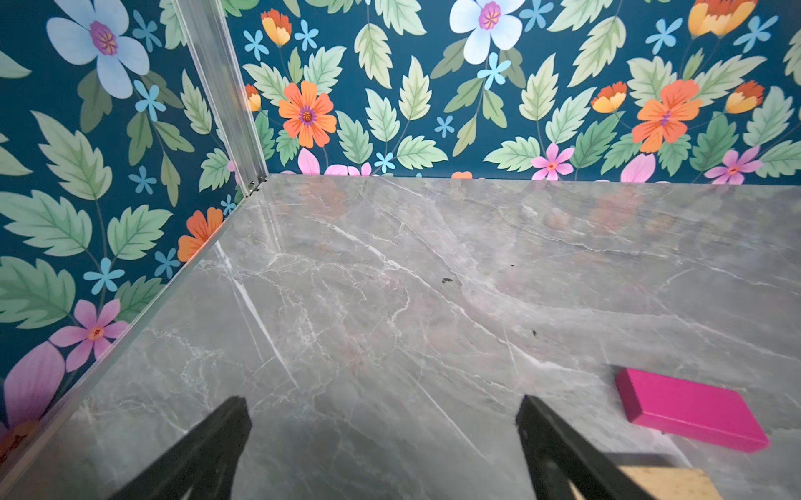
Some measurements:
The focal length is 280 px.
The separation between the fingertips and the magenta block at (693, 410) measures 19.7 cm.
